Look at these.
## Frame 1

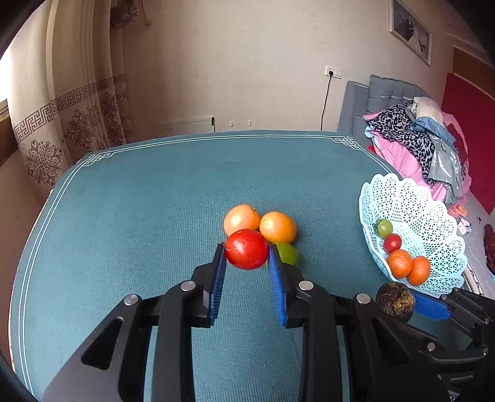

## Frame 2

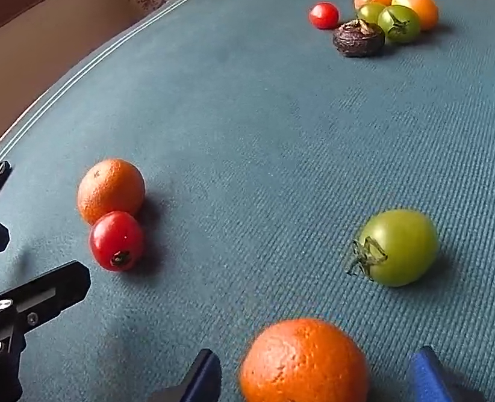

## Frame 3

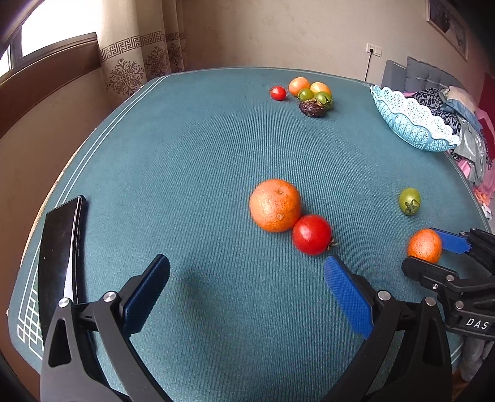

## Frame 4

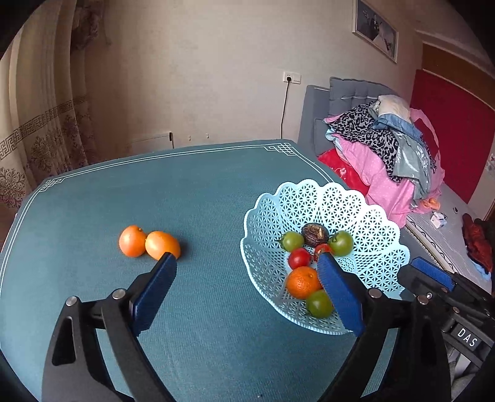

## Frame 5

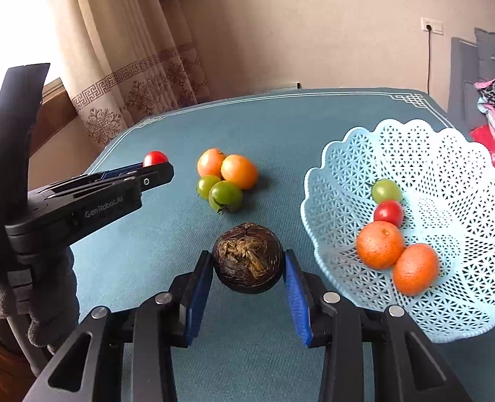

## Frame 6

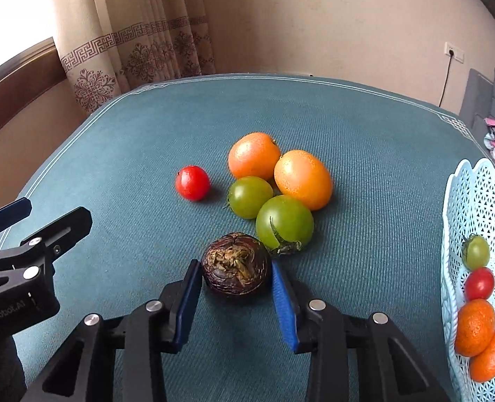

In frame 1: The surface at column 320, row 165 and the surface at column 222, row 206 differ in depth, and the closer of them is the surface at column 222, row 206.
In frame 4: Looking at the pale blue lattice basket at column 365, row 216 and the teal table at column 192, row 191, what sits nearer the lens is the pale blue lattice basket.
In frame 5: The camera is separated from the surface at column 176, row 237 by 232 mm.
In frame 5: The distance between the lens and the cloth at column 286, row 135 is 322 mm.
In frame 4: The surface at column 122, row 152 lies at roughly 1160 mm from the camera.
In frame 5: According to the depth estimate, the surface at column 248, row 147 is 321 mm from the camera.
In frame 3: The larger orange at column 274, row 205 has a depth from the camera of 126 mm.
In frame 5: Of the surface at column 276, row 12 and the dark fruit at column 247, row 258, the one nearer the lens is the dark fruit at column 247, row 258.
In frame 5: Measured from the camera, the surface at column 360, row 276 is 136 mm away.
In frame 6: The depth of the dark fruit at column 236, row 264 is 105 mm.
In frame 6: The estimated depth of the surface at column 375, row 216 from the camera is 143 mm.
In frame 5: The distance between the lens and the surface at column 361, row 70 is 1053 mm.
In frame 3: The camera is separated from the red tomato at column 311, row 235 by 120 mm.
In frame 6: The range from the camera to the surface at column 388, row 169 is 173 mm.
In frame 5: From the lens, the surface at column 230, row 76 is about 1274 mm away.
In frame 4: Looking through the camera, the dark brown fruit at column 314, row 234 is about 232 mm away.
